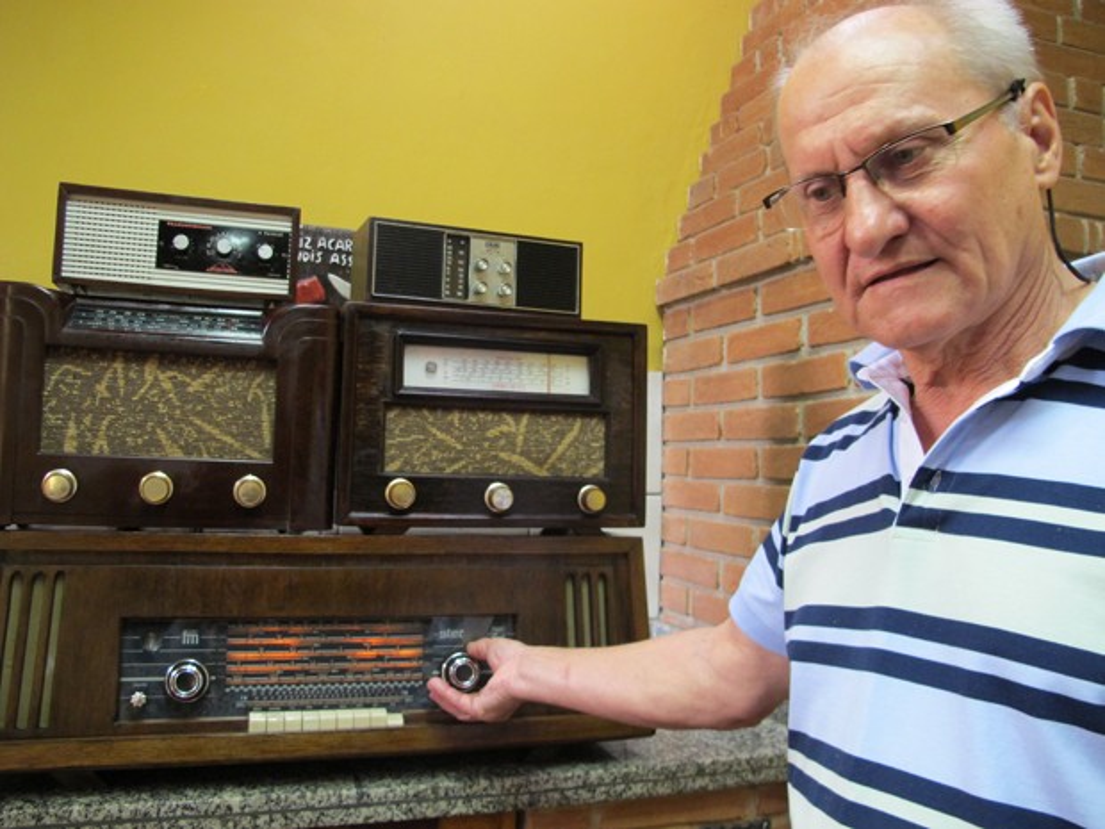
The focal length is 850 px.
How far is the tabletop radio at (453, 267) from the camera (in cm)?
123.4
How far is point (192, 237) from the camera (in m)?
1.09
